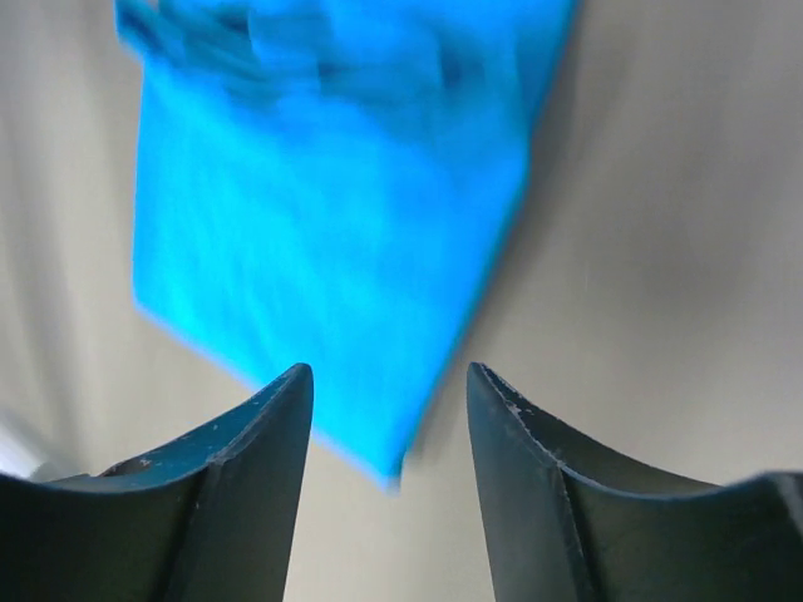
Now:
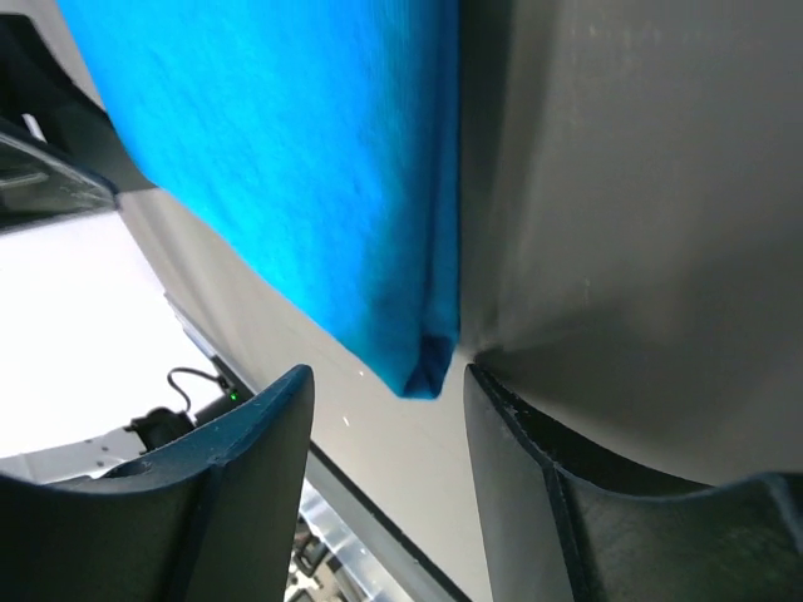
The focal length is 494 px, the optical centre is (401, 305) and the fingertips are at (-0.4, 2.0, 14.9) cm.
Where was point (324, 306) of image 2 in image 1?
[334, 415]
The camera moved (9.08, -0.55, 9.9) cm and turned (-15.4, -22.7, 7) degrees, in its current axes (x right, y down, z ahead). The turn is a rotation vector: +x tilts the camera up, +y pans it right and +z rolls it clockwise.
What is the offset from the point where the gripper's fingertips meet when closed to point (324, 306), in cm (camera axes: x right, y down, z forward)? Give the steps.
Match in image 1: (334, 415)
Lens distortion: small
Corrected for the turn = (334, 415) rotated by (15.4, 22.7, -7) degrees = (539, 275)
Disparity in x = 539 - 324 = 215 px
Pixels from centre = 539 - 401 = 138 px
Depth = (focal length * move right - pixels from centre * move ahead) / disparity = (494 * 9.08 - 138 * 9.9) / 215 = (4485.52 - 1366.2) / 215 = 3119.32 / 215 = 14.5 cm
Right of the camera = (x - centre x) * depth / focal length = (324 - 401) * 14.5 / 494 = -2.3 cm
Down from the camera = (y - centre y) * depth / focal length = (306 - 305) * 14.5 / 494 = 0.0 cm
Offset = (right, down, depth) - fingertips = (-2.3, 0.0, 14.5) - (-0.4, 2.0, 14.9) = (-1.9, -2.0, -0.4) cm
Between the fingers? maybe
